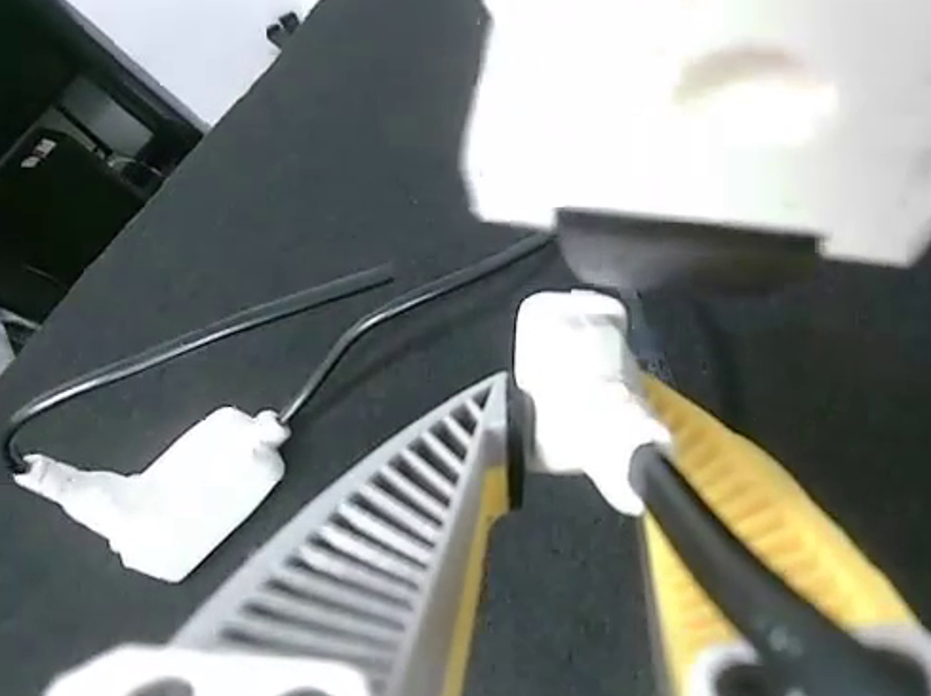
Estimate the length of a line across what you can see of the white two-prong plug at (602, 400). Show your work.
Actual size: about 1.5 cm
Edge pixels: (535, 416), (642, 391)
Apparent size = sqrt((642 - 535)^2 + (416 - 391)^2) = 110 px
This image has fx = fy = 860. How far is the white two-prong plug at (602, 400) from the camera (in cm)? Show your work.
Depth = focal length * actual size / apparent size = 860 * 1.5 / 110 = 11.7 cm
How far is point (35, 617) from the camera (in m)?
0.28
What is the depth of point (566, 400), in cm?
11.8
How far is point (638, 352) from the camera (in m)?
0.24
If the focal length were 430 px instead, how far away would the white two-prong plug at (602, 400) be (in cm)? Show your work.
Depth = focal length * actual size / apparent size = 430 * 1.5 / 110 = 5.9 cm
